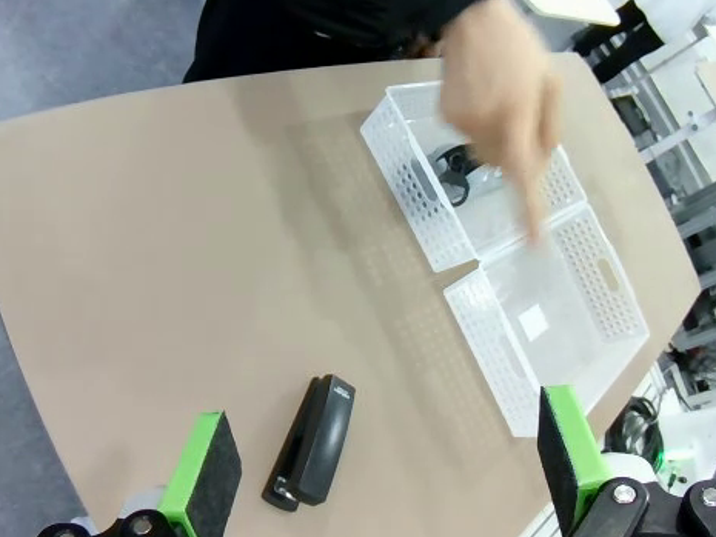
The picture puts the point at (578, 126) at a depth of 38.5 inches.
As the crow flies, the stapler at pixel (316, 439) to the point at (376, 448) is 4.1 inches.
Ranking the point at (348, 170) and the stapler at pixel (316, 439) by depth, the farther comes out as the point at (348, 170).
Checking the point at (251, 417) against the point at (524, 311), the farther from the camera turns out to be the point at (524, 311).
The point at (50, 196) sits 16.4 inches from the camera.
